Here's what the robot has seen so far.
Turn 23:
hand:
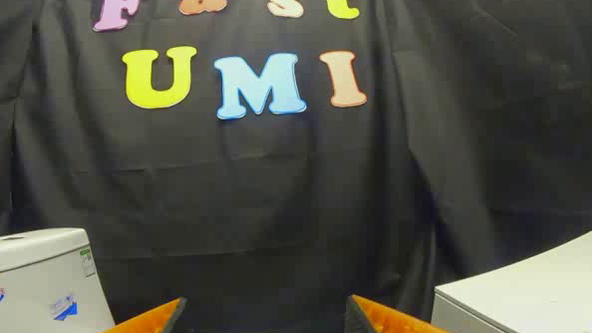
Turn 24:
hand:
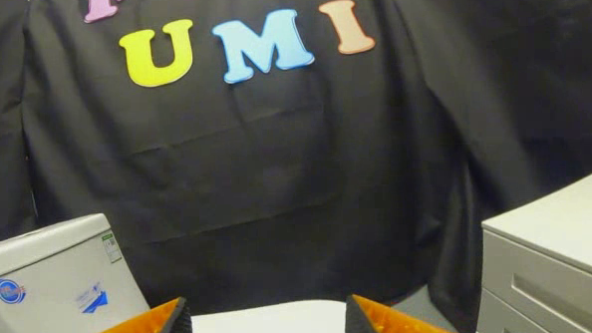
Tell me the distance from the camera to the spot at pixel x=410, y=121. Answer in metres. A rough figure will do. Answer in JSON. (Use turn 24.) {"result_m": 1.3}
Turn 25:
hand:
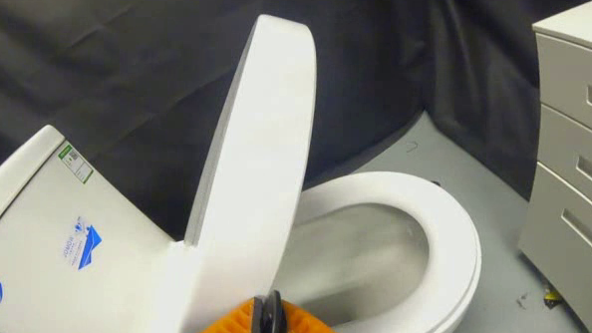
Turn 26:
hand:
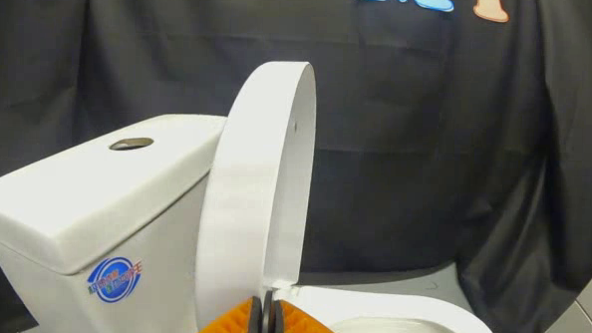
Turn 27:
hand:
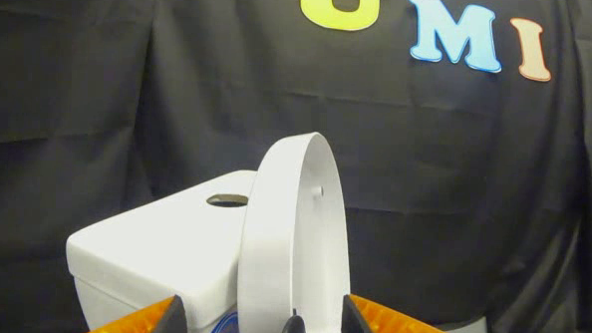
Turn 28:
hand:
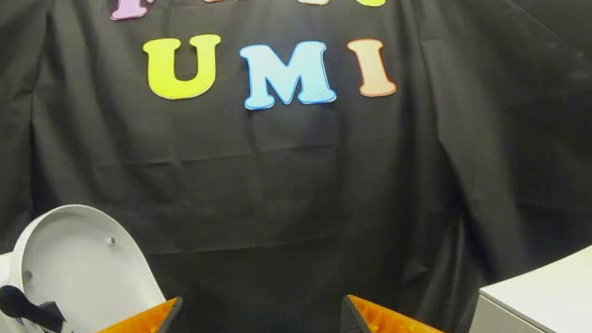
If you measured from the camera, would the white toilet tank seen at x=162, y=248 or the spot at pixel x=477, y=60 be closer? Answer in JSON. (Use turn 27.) {"result": "white toilet tank seen at x=162, y=248"}
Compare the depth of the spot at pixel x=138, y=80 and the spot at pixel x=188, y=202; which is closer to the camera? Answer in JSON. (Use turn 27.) {"result": "spot at pixel x=188, y=202"}
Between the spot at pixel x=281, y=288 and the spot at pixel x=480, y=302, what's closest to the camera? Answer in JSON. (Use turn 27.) {"result": "spot at pixel x=281, y=288"}
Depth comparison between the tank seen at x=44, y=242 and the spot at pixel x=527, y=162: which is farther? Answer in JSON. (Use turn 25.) {"result": "spot at pixel x=527, y=162"}
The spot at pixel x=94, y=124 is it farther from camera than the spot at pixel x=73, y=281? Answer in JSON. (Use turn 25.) {"result": true}
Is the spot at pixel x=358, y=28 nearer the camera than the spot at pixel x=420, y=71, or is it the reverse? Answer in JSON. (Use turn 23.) {"result": "spot at pixel x=420, y=71"}
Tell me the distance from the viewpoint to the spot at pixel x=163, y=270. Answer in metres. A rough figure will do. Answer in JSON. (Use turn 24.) {"result_m": 1.1}
